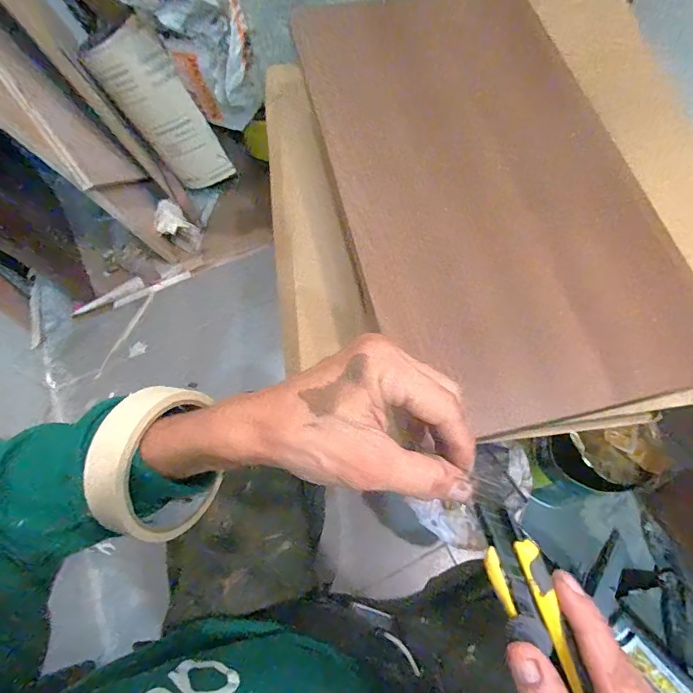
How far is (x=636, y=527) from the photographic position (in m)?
0.777

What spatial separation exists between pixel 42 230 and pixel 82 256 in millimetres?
112

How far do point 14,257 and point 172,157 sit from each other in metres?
0.398

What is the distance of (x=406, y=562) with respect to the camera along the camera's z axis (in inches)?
35.21

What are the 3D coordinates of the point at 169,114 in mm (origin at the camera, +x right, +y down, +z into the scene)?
(-380, -499, 996)

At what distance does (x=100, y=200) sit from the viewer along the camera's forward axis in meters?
0.915

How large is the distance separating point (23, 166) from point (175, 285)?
355mm

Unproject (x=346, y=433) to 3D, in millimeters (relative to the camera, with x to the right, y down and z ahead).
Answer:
(0, 42, 219)

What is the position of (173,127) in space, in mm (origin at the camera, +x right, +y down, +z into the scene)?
(-383, -484, 1025)

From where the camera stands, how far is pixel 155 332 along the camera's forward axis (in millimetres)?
1043

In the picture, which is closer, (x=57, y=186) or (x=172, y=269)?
(x=57, y=186)

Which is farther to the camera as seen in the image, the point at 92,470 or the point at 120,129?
the point at 120,129

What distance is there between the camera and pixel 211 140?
1.077 metres

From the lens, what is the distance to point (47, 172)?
91.4 cm

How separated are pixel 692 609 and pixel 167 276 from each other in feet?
3.890

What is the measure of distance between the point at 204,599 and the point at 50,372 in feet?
2.241

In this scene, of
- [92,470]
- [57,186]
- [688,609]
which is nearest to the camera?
[92,470]

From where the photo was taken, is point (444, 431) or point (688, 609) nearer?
point (444, 431)

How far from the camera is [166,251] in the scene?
42.74 inches

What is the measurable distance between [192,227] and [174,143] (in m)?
0.194

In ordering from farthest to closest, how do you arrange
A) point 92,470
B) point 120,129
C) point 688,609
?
point 120,129
point 688,609
point 92,470

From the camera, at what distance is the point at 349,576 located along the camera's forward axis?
90.2 centimetres

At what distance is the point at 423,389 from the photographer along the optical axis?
0.225 metres
